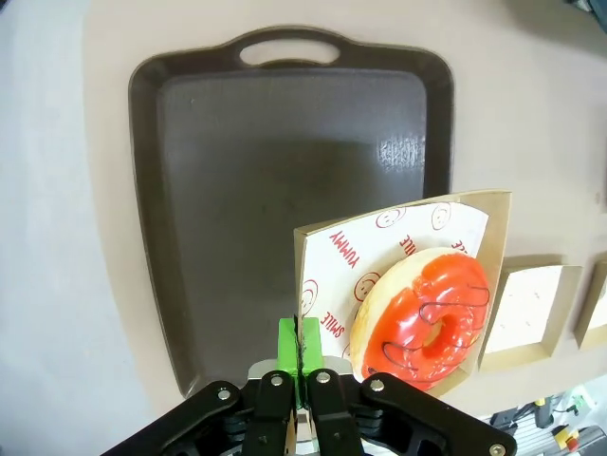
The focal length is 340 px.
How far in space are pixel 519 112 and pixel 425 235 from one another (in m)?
0.246

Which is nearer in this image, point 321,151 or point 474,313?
point 474,313

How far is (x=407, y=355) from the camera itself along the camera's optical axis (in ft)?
0.523

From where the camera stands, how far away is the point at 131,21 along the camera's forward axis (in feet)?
0.854

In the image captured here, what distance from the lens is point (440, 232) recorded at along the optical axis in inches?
6.52

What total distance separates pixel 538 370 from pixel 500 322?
0.155 meters

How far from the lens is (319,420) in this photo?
8.1 centimetres

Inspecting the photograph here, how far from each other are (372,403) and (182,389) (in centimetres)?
34.9

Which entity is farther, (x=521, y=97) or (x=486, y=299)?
(x=521, y=97)

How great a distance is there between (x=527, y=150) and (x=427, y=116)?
0.421ft

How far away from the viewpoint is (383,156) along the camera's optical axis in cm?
30.7

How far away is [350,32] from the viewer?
272 mm

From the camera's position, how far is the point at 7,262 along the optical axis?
0.771m

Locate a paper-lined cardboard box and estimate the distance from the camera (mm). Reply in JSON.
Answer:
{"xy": [332, 257], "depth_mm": 148}

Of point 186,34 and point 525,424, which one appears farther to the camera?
point 525,424

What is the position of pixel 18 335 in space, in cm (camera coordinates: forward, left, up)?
(87.2, 100.3, -36.4)

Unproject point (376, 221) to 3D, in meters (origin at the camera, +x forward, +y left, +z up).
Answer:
(0.150, -0.033, 0.005)

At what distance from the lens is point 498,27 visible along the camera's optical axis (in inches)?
10.44

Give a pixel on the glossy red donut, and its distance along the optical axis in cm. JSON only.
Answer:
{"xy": [426, 318], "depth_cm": 15.5}
